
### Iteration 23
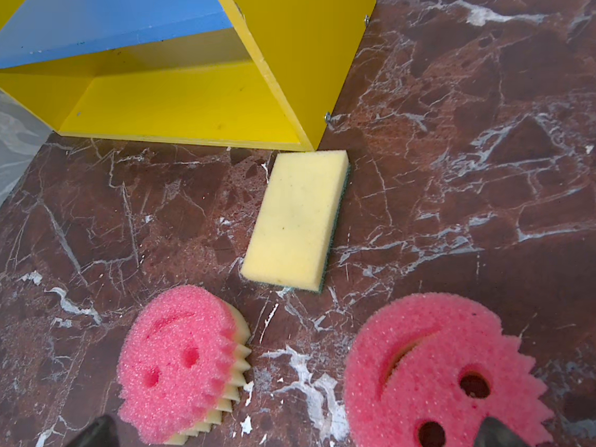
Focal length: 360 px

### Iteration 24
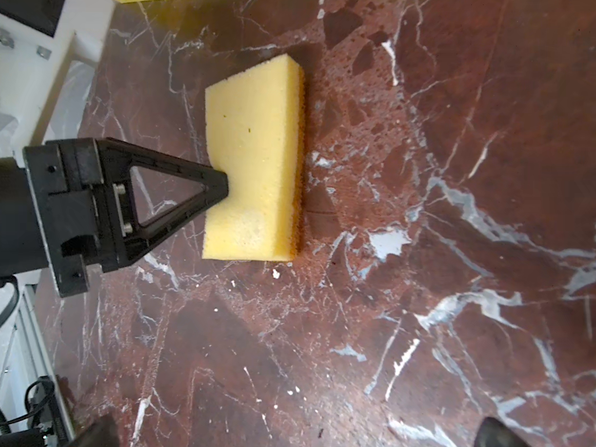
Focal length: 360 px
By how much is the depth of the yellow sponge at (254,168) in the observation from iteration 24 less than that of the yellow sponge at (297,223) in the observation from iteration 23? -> 74 mm
